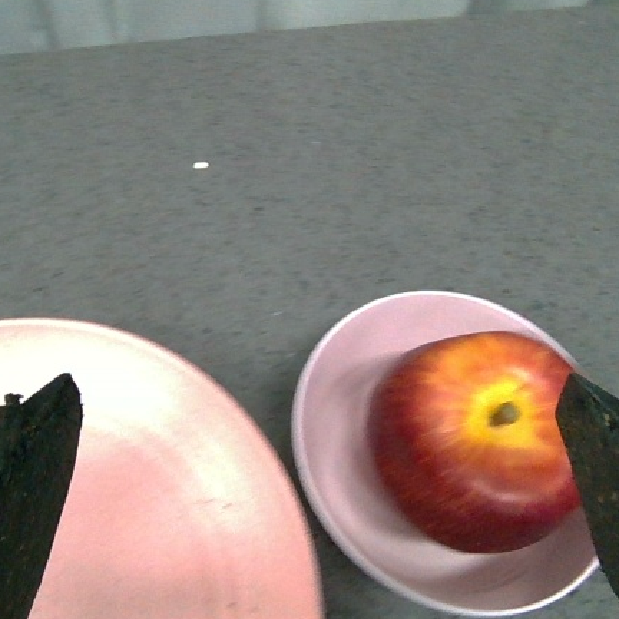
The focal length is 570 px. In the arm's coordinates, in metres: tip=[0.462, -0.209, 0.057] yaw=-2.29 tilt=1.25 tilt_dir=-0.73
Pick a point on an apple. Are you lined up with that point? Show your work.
Apple: pixel (469, 453)
Going straight down, the gripper lands at: (268, 589)
Offset right in the image ≈ 0.059 m
Offset up in the image ≈ 0.027 m
Image right, in the arm's axes = (cos(yaw), sin(yaw)) = (cos(-2.29), sin(-2.29)) = (-0.659, -0.752)
Image up, in the arm's axes = (-sin(yaw), cos(yaw)) = (0.752, -0.659)
Move = offset right × image right + offset up × image up = 0.059 × (-0.659, -0.752) + 0.027 × (0.752, -0.659) = (-0.019, -0.062) m
New position = tip + move = (0.462, -0.209) + (-0.019, -0.062) = (0.443, -0.271) m
Length of the move = √((-0.019)² + (-0.062)²) = 0.065 m
Lined up (within 0.02 m)? 0.065 ≥ 0.02, so no
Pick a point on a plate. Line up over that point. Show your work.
Plate: pixel (182, 529)
Going straight down, the gripper lands at: (268, 589)
Offset right in the image ≈ -0.033 m
Offset up in the image ≈ 0.021 m
Image right, in the arm's axes = (cos(yaw), sin(yaw)) = (cos(-2.29), sin(-2.29)) = (-0.659, -0.752)
Image up, in the arm's axes = (-sin(yaw), cos(yaw)) = (0.752, -0.659)
Move = offset right × image right + offset up × image up = -0.033 × (-0.659, -0.752) + 0.021 × (0.752, -0.659) = (0.038, 0.011) m
New position = tip + move = (0.462, -0.209) + (0.038, 0.011) = (0.500, -0.198) m
Length of the move = √(0.038² + 0.011²) = 0.040 m
Lined up before the move (within 0.02 m)? 0.040 ≥ 0.02, so no
